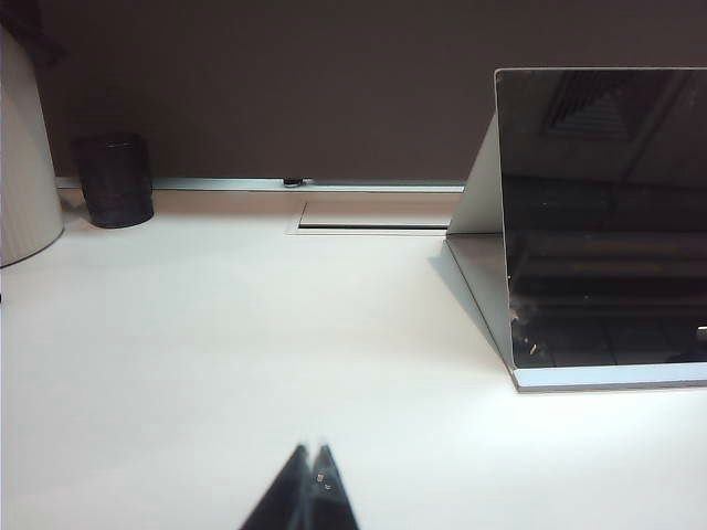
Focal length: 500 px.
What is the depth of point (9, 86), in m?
0.454
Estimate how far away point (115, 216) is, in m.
0.591
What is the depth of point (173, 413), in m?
0.328
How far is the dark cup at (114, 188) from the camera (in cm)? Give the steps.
Physical span ≈ 11.0 cm
Endpoints: (107, 133), (120, 227)
Span in the image = √((120 − 107)² + (227 − 133)²) = 95 px
Distance = focal length × physical span ÷ span in the image = 500 × 11.0 ÷ 95 = 57.9 cm
